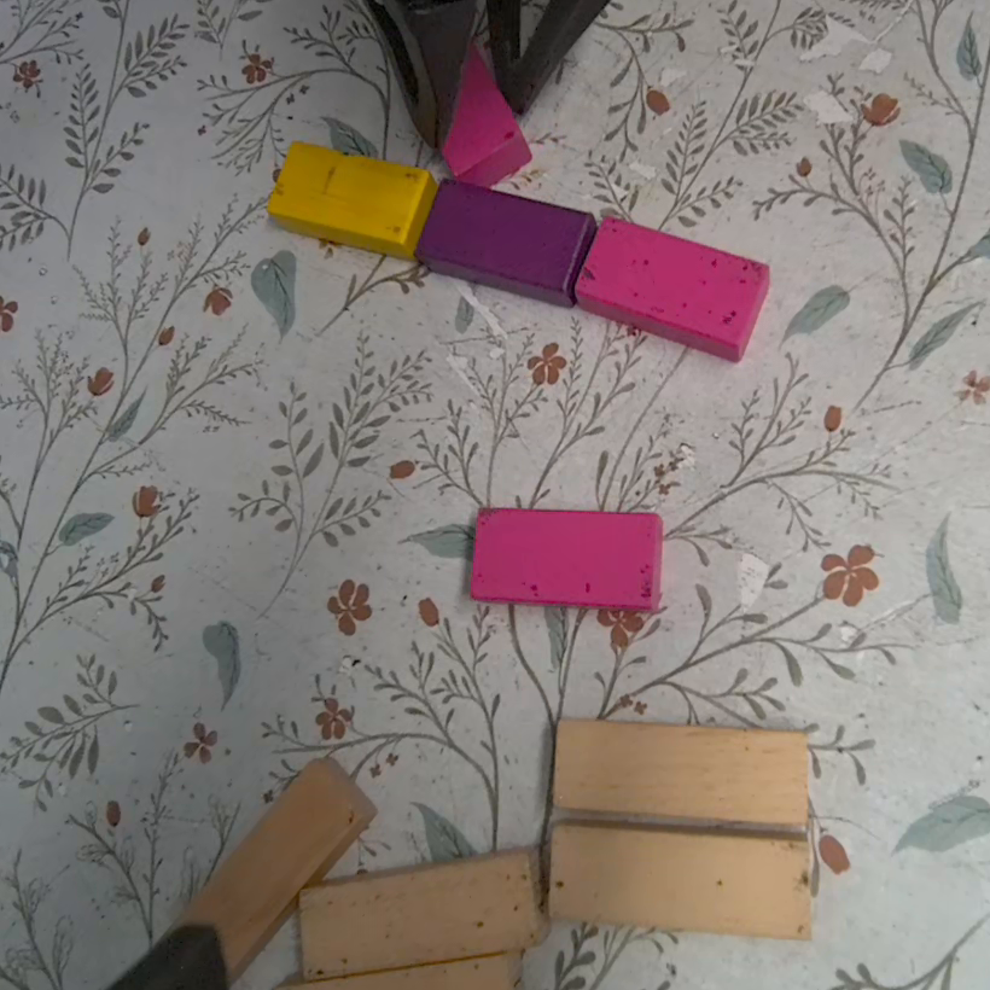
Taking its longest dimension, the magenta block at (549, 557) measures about 6 cm.
